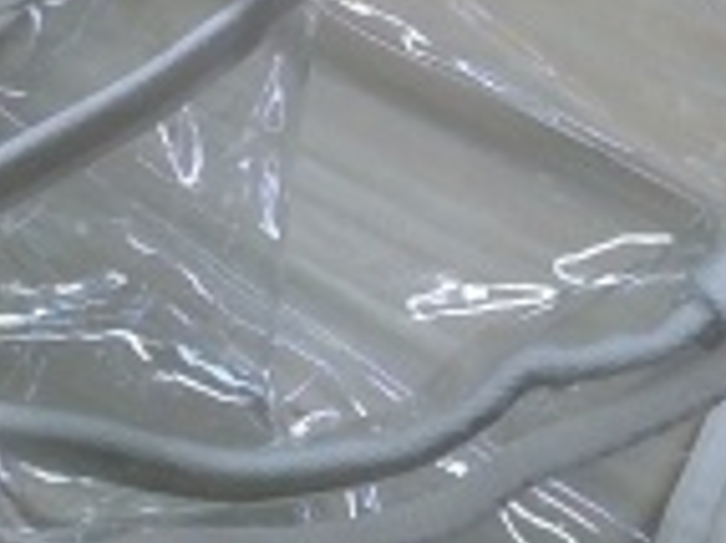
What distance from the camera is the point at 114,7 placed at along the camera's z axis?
1.126 ft

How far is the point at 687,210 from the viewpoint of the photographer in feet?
1.048

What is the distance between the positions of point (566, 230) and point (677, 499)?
7.9cm

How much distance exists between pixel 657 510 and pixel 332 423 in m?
0.082

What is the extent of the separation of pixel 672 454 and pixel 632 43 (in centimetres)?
13.7

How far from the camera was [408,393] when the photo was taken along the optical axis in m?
0.285

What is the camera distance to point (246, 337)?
0.288m

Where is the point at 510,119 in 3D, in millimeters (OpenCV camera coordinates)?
(44, -46, 331)

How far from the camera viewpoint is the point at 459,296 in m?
0.300

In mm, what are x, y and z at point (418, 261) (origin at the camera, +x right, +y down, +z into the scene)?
(15, -3, 304)

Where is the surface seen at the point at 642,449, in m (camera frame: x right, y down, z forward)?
(0.069, 0.044, 0.282)

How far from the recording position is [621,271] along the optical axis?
307 mm

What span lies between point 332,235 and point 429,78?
0.064 meters

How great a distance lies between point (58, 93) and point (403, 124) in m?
0.103

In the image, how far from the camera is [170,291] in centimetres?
29.4

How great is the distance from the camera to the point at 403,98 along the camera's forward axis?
0.332 metres

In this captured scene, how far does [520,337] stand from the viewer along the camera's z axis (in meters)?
0.294
